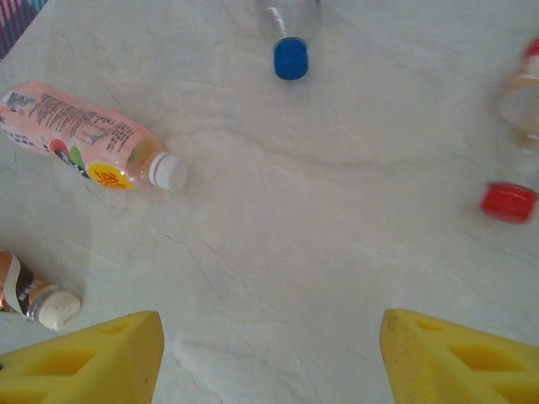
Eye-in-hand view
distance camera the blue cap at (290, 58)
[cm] 28.0 centimetres
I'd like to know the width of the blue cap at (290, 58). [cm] 2.9 centimetres
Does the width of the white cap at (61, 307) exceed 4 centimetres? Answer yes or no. no
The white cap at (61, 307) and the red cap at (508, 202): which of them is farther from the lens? the white cap
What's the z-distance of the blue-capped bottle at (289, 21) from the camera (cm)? 28.5 centimetres
